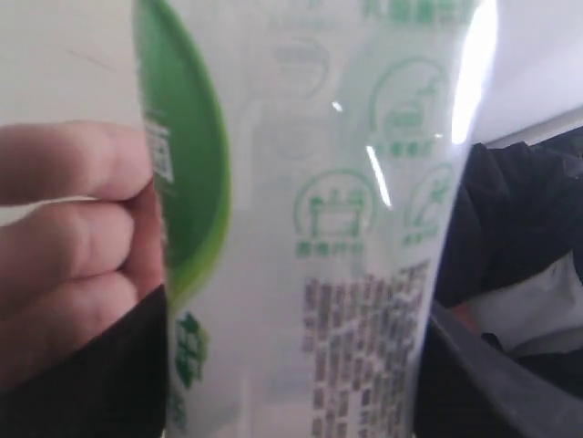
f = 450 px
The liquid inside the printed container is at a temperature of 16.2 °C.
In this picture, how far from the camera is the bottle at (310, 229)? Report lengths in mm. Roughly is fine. Approximately 74 millimeters
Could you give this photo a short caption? Fingers beside a printed container
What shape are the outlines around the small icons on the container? The outlines are circles.
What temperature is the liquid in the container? The liquid is at 16.2 °C.
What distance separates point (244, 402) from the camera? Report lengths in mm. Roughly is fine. Approximately 83 millimeters
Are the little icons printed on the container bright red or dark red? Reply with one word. Green
